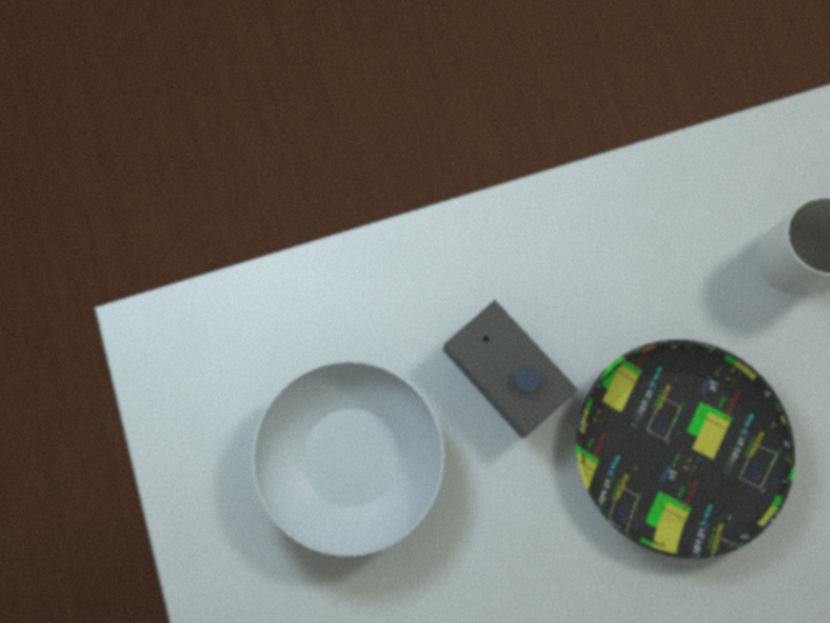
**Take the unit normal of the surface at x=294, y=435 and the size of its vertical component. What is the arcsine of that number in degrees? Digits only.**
60

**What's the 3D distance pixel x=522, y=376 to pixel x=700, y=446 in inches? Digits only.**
6.2

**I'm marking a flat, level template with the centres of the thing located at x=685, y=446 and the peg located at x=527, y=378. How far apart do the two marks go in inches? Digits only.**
5.2

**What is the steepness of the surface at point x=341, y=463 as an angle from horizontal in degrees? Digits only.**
0

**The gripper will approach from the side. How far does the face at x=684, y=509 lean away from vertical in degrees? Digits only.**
90

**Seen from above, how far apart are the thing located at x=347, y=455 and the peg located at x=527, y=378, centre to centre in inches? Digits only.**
5.9

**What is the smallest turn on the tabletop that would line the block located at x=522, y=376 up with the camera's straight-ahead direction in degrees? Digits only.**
40

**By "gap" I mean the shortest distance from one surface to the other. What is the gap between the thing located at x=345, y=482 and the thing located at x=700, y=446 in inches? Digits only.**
4.1

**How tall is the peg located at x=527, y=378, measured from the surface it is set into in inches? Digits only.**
0.3

